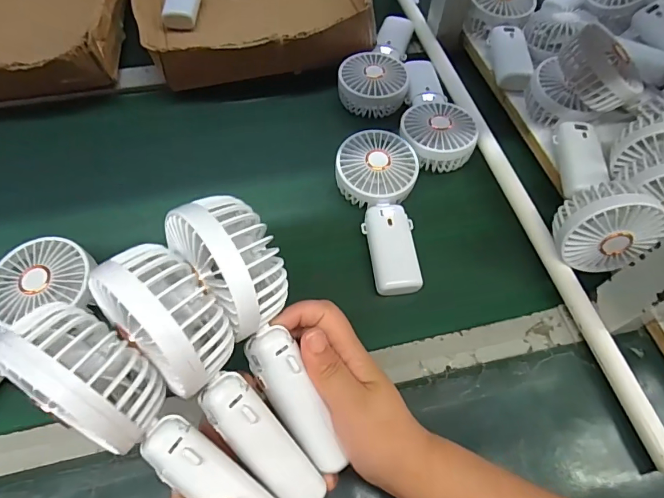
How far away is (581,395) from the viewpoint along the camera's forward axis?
38.0 centimetres

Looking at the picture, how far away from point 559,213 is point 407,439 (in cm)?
26.5

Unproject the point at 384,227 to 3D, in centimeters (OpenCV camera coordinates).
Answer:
(5.3, -2.1, 43.8)

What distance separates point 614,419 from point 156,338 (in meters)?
0.375

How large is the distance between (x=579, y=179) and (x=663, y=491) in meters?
0.282

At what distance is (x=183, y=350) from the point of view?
0.720 feet

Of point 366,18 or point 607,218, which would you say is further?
point 366,18

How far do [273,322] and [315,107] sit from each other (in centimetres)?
37.5

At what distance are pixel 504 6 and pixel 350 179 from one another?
1.141 ft

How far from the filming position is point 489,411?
1.220ft

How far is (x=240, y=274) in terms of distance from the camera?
23.7cm

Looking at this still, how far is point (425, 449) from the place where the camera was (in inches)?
10.55

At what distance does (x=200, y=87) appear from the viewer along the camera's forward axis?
1.806ft

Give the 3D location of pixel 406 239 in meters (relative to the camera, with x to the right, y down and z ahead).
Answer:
(0.074, -0.009, 0.436)

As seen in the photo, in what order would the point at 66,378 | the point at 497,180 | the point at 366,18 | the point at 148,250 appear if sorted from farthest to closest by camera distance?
the point at 366,18 > the point at 497,180 > the point at 148,250 > the point at 66,378

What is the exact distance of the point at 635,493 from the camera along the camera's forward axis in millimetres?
348

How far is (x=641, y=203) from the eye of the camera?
1.191ft

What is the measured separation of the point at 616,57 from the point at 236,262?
425 millimetres

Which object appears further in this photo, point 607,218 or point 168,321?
point 607,218

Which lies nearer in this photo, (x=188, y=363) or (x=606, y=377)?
(x=188, y=363)

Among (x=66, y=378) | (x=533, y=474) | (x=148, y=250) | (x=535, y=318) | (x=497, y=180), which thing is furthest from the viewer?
(x=497, y=180)

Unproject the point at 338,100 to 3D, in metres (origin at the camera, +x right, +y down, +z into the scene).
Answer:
(0.008, -0.192, 0.563)

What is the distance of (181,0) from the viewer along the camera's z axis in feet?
2.025
